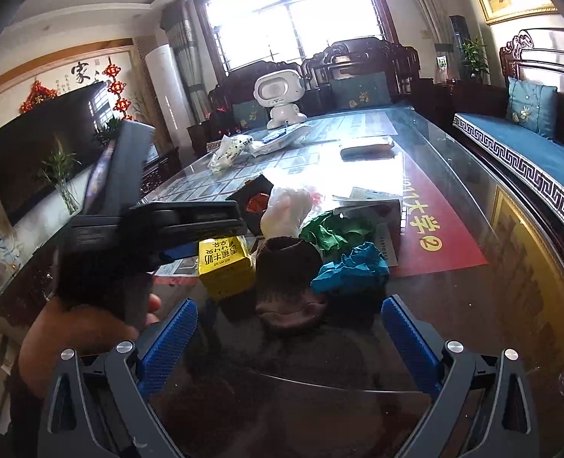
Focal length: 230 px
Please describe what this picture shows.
A gripper with two blue-padded jaws faces a cluster of small items, including a yellow box and crumpled green and blue material, on a glossy dark table in a living room, while a hand holds a black device at the left.

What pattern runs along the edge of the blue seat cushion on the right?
A geometric, Greek key-like pattern

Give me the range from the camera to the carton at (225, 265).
20.3cm

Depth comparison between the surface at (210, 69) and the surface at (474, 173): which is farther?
The surface at (210, 69)

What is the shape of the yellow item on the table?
The yellow item is box-shaped.

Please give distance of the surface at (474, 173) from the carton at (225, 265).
41.1cm

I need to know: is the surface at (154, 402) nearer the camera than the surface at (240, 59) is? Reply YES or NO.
YES

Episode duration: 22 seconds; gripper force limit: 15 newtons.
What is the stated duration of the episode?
The stated duration of the episode is 22 seconds.

